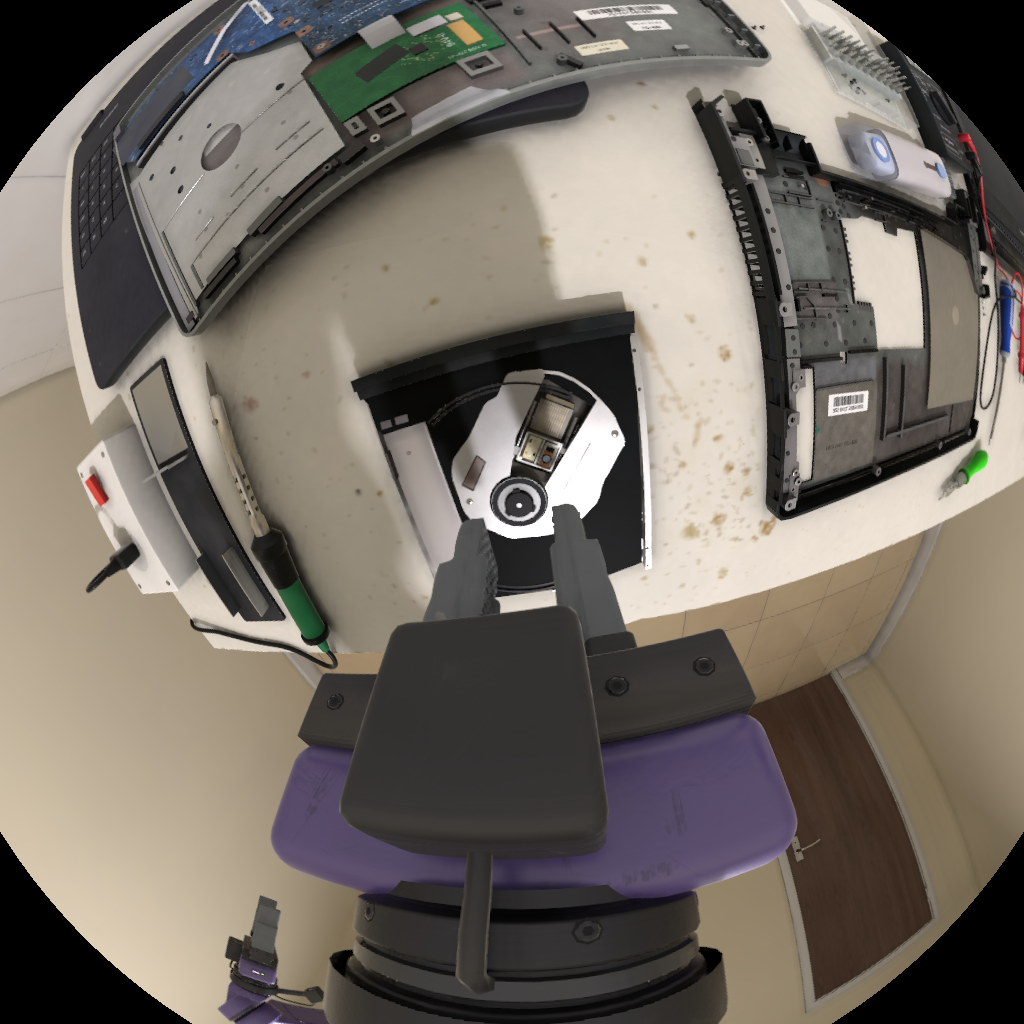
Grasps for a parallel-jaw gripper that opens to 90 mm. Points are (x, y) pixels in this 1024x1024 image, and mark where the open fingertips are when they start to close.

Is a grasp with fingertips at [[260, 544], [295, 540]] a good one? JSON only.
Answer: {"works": true}

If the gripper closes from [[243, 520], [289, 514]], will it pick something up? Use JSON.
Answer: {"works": true}

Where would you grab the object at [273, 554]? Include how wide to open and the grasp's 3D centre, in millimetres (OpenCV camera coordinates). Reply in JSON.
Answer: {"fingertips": [[246, 518], [285, 514]], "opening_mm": 37, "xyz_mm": [-160, 3, 199]}

